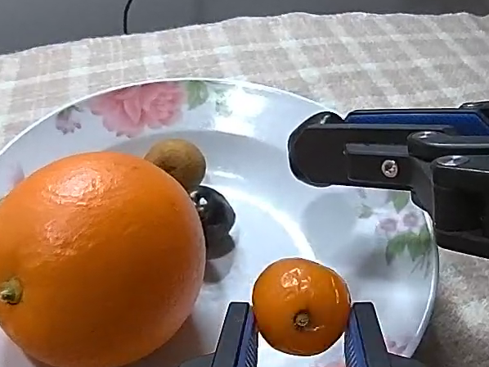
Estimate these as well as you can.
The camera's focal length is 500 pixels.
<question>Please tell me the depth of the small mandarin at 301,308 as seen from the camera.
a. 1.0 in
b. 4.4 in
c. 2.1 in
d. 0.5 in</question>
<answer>b</answer>
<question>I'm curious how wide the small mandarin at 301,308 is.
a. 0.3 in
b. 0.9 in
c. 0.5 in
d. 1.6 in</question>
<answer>b</answer>
